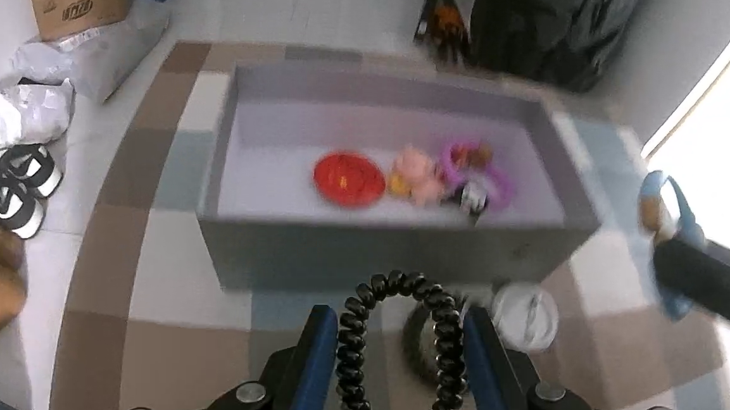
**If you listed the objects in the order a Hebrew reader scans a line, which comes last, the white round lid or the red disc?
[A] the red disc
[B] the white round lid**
A

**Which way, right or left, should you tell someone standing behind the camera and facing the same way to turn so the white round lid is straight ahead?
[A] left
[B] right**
B

